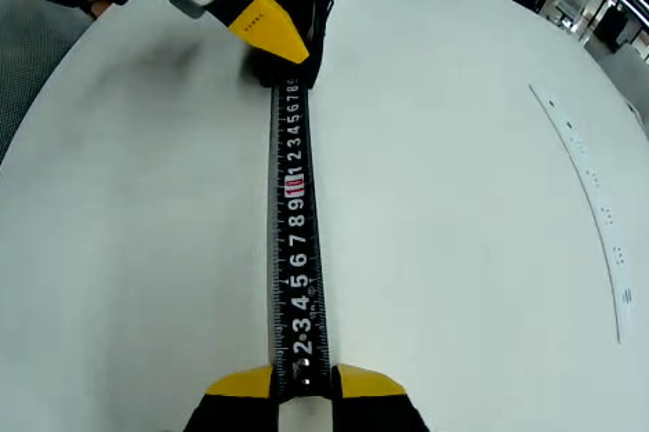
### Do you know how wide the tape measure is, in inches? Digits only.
0.9

